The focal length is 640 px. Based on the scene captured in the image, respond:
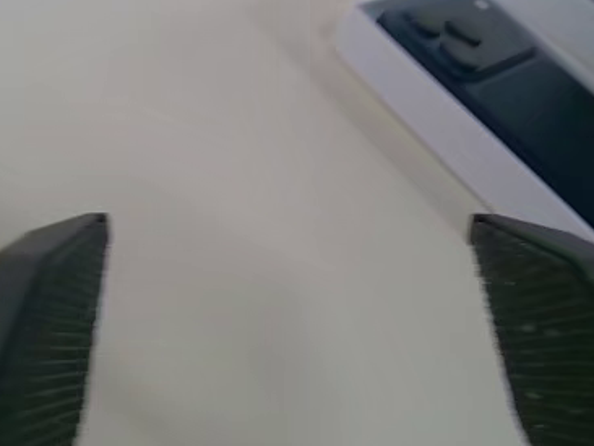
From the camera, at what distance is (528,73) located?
0.840ft

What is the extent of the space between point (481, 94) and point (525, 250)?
0.16 meters

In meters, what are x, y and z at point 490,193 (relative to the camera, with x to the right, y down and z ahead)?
(0.068, -0.010, 0.231)

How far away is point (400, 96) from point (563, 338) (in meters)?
0.17

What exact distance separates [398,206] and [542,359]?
130 millimetres

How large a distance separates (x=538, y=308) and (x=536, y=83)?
7.56 inches

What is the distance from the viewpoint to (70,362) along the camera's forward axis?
78 millimetres

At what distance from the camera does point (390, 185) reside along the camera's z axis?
8.52 inches

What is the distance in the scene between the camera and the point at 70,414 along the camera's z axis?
0.08 metres

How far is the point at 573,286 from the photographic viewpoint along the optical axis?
7.7cm

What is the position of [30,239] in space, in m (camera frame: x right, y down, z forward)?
(-0.036, 0.002, 0.083)

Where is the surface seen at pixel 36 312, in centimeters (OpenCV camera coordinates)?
(-2.8, 1.0, 6.7)

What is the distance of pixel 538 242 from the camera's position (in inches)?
3.40

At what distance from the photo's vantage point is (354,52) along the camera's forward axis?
24.5 centimetres

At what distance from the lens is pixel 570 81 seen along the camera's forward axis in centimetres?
26.7

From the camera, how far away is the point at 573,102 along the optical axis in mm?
256

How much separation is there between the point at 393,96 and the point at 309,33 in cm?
4.4

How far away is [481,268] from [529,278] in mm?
15
